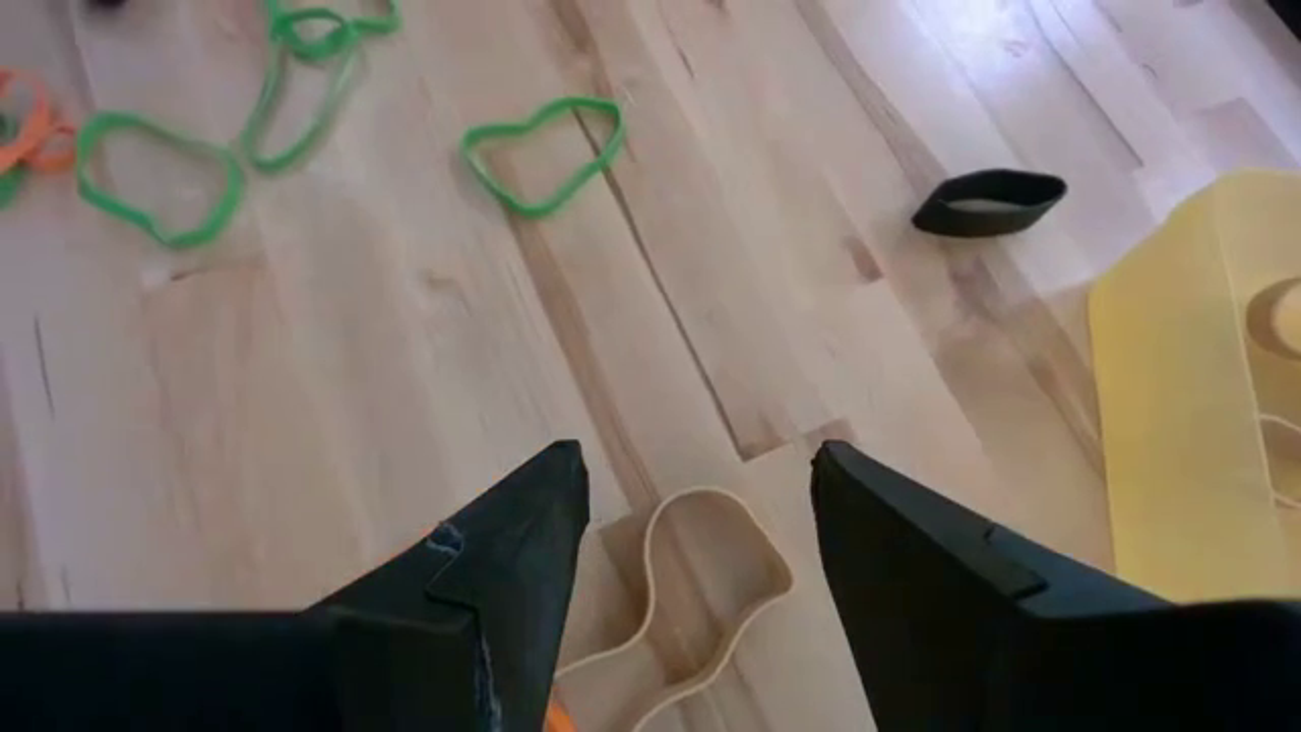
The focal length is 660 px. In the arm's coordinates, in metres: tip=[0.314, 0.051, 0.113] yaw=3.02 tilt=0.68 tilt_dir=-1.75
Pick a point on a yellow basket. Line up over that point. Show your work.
Yellow basket: at (1194, 306)
Going straight down, the gripper lands at: (662, 527)
Gap right in the image ≈ 0.178 m
Gap up in the image ≈ 0.070 m
Image right, in the arm's axes = (cos(yaw), sin(yaw)) = (cos(3.02), sin(3.02)) = (-0.993, 0.121)
Image up, in the arm's axes = (-sin(yaw), cos(yaw)) = (-0.121, -0.993)
Move = gap right × image right + gap up × image up = 0.178 × (-0.993, 0.121) + 0.070 × (-0.121, -0.993) = (-0.185, -0.048) m
Goal = tip + move = (0.314, 0.051) + (-0.185, -0.048) = (0.129, 0.003) m
Length of the move = √((-0.185)² + (-0.048)²) = 0.191 m
Lined up already (within 0.02 m)? 0.191 ≥ 0.02, so no
